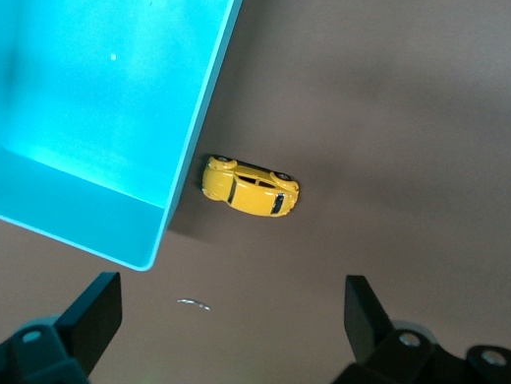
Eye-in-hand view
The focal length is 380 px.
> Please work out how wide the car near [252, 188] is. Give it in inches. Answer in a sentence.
The span of the car near [252, 188] from edge to edge is 2.0 inches.
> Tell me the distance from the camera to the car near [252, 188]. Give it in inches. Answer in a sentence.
Seen from the camera, the car near [252, 188] lies at a depth of 15.7 inches.
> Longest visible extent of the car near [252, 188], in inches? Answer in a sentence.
At its longest, the car near [252, 188] measures roughly 4.2 inches.
